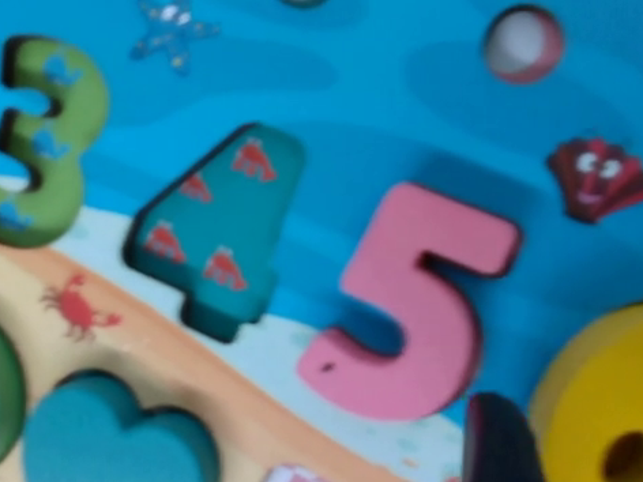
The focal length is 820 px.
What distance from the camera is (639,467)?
0.14 m

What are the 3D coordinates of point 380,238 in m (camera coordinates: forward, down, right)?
(0.149, 0.000, 0.011)

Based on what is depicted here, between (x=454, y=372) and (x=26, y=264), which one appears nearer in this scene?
(x=454, y=372)

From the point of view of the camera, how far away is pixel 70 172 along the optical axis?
172 mm

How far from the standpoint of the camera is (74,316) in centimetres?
17.1

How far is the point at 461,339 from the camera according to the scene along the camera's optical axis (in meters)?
0.14

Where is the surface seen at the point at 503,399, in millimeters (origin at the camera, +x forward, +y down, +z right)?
(108, 21, 24)

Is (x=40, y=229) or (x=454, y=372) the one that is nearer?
(x=454, y=372)

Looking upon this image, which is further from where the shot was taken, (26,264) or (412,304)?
(26,264)

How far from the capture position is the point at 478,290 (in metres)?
0.15

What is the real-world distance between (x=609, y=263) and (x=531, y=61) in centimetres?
3.9

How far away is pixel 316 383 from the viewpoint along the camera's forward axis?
15.3 cm

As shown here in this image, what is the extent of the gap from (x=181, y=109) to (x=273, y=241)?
0.03 meters

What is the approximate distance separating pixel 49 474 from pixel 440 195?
95 millimetres

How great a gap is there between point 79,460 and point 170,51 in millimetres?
84

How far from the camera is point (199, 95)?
6.46 inches

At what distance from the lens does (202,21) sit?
16.3 cm

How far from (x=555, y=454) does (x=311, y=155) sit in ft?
0.23

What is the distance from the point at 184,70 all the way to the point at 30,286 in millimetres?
56

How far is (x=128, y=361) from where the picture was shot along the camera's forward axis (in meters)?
0.17

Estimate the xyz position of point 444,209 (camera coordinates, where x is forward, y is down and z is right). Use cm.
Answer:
(14.7, -0.6, 2.2)
